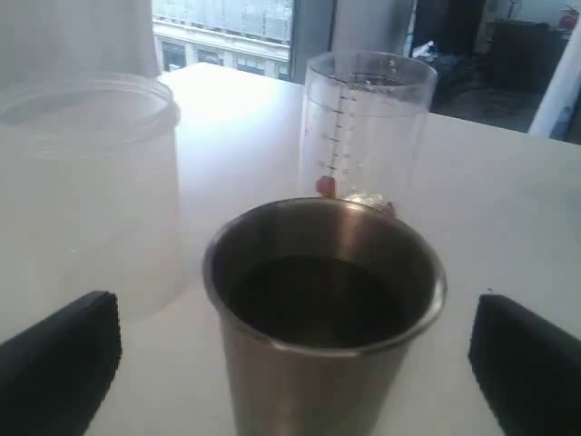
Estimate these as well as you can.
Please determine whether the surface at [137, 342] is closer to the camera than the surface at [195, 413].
No
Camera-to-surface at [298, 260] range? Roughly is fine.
From the viewpoint of this photo, the surface at [298, 260] is 206mm away.
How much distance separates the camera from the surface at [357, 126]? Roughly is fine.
The picture puts the surface at [357, 126] at a depth of 283mm.
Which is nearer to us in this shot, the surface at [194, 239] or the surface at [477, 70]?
The surface at [194, 239] and the surface at [477, 70] differ in depth, and the closer of them is the surface at [194, 239].
